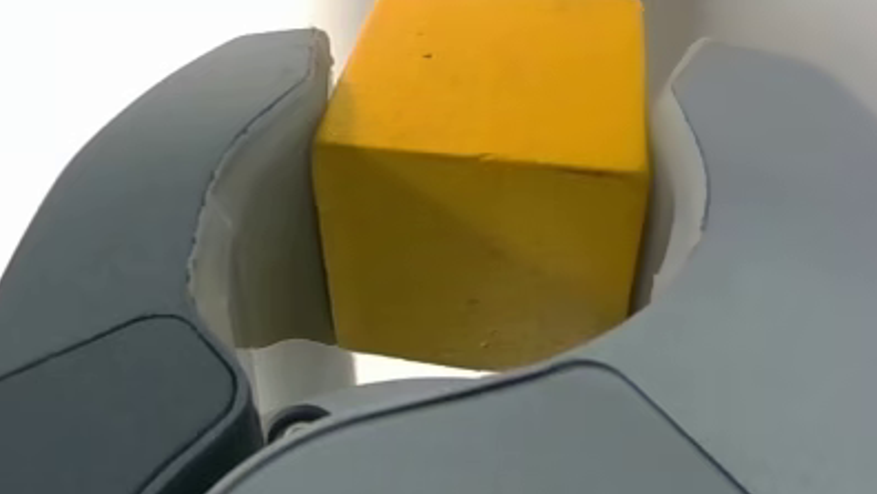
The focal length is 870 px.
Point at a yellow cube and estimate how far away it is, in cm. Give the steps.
Position in the image: (483, 176)
Edge pixels: (313, 177), (649, 177)
Apparent size = 649 - 313 = 336 px
True size ~ 3.9 cm
Distance from the camera = focal length * true size / apparent size = 870 * 3.9 / 336 = 10.1 cm
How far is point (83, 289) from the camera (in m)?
0.079
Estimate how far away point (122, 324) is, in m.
0.075
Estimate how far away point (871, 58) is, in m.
0.171
